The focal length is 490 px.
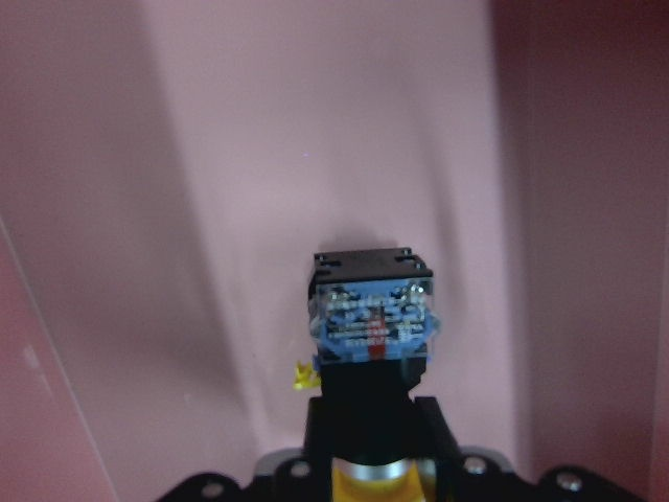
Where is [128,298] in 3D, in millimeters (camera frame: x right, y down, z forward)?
(-67, 15, 158)

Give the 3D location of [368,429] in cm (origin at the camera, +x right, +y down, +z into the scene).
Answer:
(0.9, 5.0, 13.8)

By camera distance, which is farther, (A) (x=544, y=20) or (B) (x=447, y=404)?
(B) (x=447, y=404)

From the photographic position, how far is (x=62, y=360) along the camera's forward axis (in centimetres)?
16.2

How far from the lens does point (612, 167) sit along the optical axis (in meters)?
0.160

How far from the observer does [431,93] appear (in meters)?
0.147

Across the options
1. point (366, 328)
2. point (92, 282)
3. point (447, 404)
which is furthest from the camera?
point (447, 404)

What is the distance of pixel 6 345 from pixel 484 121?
171mm

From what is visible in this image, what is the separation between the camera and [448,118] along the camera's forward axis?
5.89 inches

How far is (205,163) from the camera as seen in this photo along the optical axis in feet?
0.482

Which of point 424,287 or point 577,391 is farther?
point 577,391

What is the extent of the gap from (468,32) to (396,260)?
0.070m

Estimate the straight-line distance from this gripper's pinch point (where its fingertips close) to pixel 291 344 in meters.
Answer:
0.039

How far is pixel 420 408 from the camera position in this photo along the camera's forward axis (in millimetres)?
149

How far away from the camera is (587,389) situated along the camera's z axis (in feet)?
0.617

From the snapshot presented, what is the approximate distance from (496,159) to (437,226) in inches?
1.10

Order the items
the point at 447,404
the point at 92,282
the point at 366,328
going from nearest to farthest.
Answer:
the point at 366,328
the point at 92,282
the point at 447,404

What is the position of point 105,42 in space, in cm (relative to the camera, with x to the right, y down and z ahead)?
(-6.4, -5.8, 13.4)

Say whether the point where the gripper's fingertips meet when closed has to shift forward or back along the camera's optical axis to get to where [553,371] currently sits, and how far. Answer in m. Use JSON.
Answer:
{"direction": "forward", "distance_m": 0.023}

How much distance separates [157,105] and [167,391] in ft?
0.316

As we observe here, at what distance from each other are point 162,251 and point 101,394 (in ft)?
0.189

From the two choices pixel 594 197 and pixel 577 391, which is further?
pixel 577 391

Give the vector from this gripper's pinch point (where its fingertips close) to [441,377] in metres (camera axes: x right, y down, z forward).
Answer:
(0.027, -0.012, 0.019)

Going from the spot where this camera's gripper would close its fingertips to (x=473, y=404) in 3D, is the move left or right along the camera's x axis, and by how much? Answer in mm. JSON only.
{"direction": "right", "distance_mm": 40}

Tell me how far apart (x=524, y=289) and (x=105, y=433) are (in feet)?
0.517

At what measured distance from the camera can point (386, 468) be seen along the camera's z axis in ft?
0.452

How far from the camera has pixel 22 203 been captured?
144 mm
